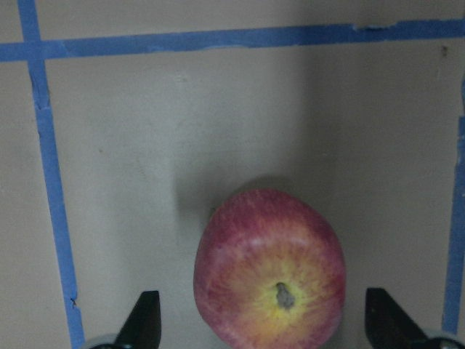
Question: Tell the distance of the fingers tips to the red apple. Report lengths in inches. Number only.
Answer: 1.0

